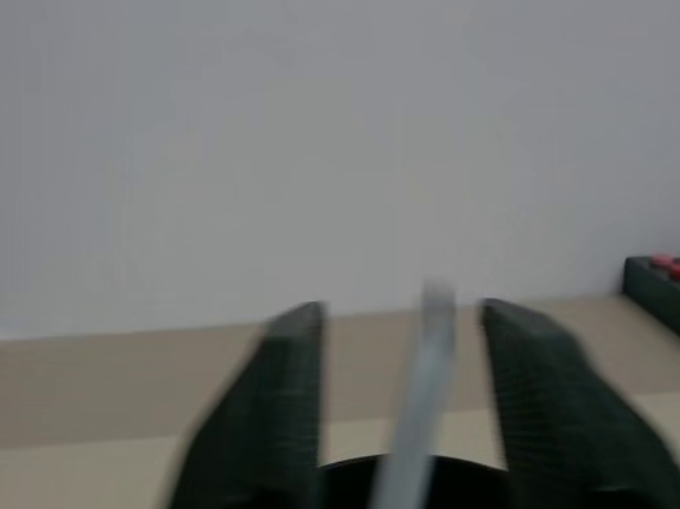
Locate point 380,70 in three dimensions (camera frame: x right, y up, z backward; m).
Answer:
(0.038, 0.170, -0.509)

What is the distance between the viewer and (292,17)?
49.0 cm

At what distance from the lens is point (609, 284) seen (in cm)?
59.8

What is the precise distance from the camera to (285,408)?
0.068 meters

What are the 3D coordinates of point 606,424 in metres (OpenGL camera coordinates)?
(0.032, -0.020, -0.063)

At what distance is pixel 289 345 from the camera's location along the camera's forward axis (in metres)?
0.077

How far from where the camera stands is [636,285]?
56.6 cm

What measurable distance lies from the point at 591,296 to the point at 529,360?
581 mm

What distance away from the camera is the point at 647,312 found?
0.543 meters

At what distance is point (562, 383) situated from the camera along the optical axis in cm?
6.9

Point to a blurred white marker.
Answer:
(412, 437)

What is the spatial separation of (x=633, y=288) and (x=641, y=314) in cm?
4.0

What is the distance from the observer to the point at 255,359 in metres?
0.077
